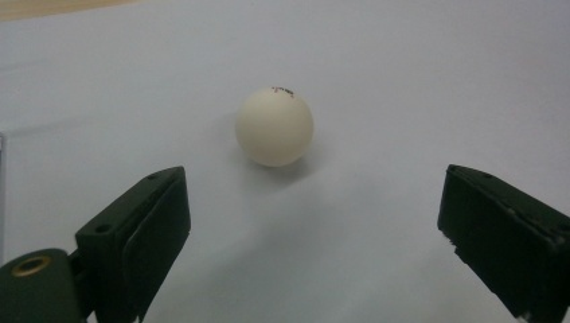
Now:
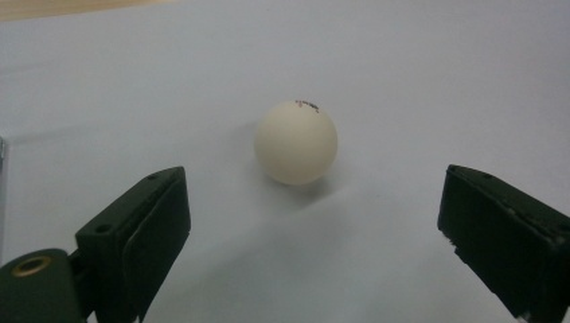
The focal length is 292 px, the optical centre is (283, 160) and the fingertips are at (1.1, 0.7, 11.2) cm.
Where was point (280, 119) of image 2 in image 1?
[258, 105]
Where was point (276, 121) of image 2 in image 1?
[254, 108]
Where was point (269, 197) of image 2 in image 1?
[259, 189]
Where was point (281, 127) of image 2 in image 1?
[259, 113]
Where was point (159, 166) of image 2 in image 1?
[154, 161]
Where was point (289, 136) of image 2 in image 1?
[266, 121]
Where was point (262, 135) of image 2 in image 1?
[242, 121]
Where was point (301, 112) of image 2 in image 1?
[277, 97]
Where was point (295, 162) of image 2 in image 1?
[273, 146]
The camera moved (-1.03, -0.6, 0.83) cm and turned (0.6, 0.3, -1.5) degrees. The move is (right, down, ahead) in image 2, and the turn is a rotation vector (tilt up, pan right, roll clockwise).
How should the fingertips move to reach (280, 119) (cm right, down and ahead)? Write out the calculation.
Match in image 1: (258, 105)
Lens distortion: small
Without the rotation = (258, 105) rotated by (-0.6, -0.3, 1.5) degrees = (258, 107)
Parallax in x = 258 - 280 = -22 px
Pixels from centre = 258 - 283 = -25 px
Depth = (focal length * move right - pixels from centre * move ahead) / parallax = (292 * (-1.03) - (-25) * 0.83) / (-22) = (-300.76 - (-20.75)) / (-22) = -280.01 / (-22) = 12.7 cm
Right of the camera = (x - centre x) * depth / focal length = (280 - 283) * 12.7 / 292 = -0.1 cm
Down from the camera = (y - centre y) * depth / focal length = (119 - 160) * 12.7 / 292 = -1.8 cm
Offset = (right, down, depth) - fingertips = (-0.1, -1.8, 12.7) - (1.1, 0.7, 11.2) = (-1.2, -2.5, 1.5) cm
Would the fingertips close on that exact spot? no
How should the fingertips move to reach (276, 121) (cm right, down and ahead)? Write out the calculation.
Match in image 1: (254, 108)
Lens distortion: small
Without the rotation = (254, 108) rotated by (-0.6, -0.3, 1.5) degrees = (254, 110)
Parallax in x = 254 - 276 = -22 px
Pixels from centre = 254 - 283 = -29 px
Depth = (focal length * move right - pixels from centre * move ahead) / parallax = (292 * (-1.03) - (-29) * 0.83) / (-22) = (-300.76 - (-24.07)) / (-22) = -276.69 / (-22) = 12.6 cm
Right of the camera = (x - centre x) * depth / focal length = (276 - 283) * 12.6 / 292 = -0.3 cm
Down from the camera = (y - centre y) * depth / focal length = (121 - 160) * 12.6 / 292 = -1.7 cm
Offset = (right, down, depth) - fingertips = (-0.3, -1.7, 12.6) - (1.1, 0.7, 11.2) = (-1.4, -2.4, 1.4) cm
Would the fingertips close on that exact spot? no
